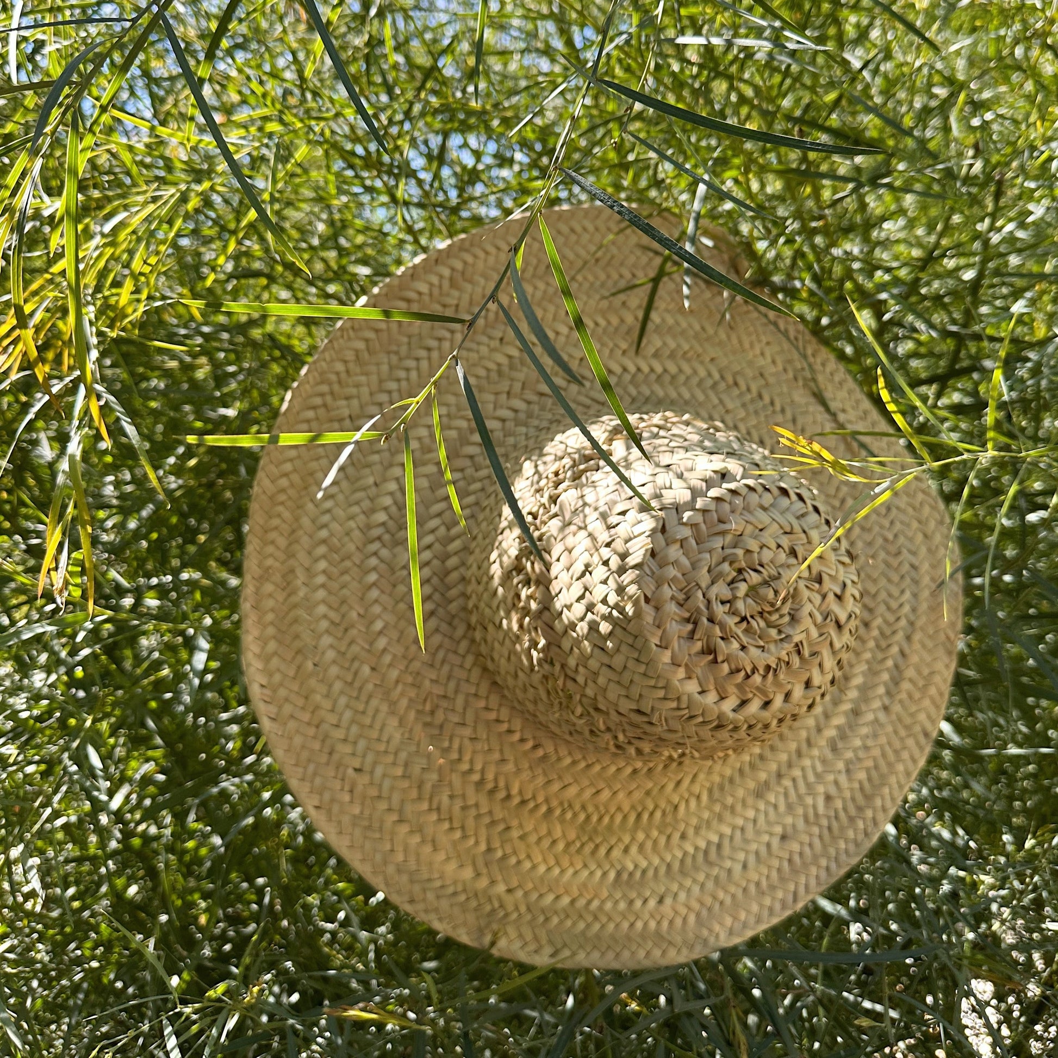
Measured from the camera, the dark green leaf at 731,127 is 64.8 centimetres away.
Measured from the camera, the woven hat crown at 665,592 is 80.6 centimetres away.
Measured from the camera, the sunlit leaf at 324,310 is 66.6 centimetres away.
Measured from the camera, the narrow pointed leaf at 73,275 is 62.5 centimetres away.
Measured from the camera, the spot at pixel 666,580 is 80.8 centimetres away.
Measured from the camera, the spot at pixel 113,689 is 105.3 centimetres away.
